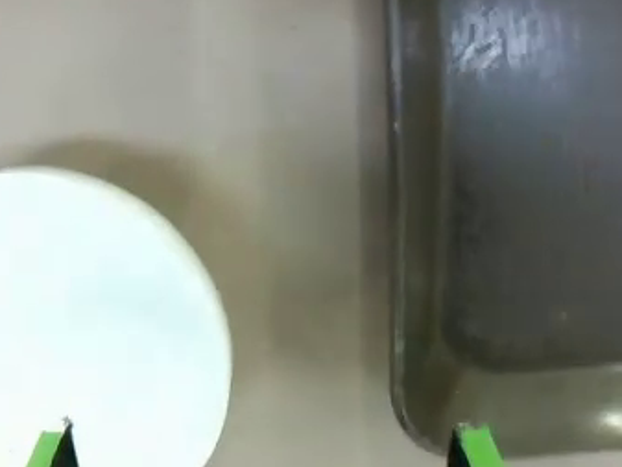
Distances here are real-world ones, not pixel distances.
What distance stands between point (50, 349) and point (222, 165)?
0.258 feet

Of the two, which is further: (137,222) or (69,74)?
(69,74)

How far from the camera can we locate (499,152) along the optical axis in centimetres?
20.5

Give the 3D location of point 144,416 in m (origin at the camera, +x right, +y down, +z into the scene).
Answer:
(-0.046, 0.051, 0.177)

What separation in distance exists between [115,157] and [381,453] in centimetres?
14.3

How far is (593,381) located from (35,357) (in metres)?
0.187

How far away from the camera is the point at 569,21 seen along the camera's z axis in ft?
0.631

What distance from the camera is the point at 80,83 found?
20.2cm

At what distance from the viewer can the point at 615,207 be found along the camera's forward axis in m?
0.209

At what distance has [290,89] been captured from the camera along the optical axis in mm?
203

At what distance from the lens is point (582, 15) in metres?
0.192

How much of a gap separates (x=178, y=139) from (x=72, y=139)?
35mm

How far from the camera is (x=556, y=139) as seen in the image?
20.3 centimetres

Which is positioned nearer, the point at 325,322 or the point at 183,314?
the point at 183,314

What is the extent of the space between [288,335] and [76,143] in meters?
0.096

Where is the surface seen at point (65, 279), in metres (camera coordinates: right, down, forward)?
(-0.063, 0.012, 0.163)

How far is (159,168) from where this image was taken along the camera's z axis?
21.0 cm

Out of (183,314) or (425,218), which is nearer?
(183,314)

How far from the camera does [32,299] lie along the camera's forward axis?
0.165 meters

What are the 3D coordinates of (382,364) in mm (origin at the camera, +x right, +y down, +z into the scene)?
(25, 45, 230)

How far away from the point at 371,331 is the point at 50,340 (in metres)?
0.107
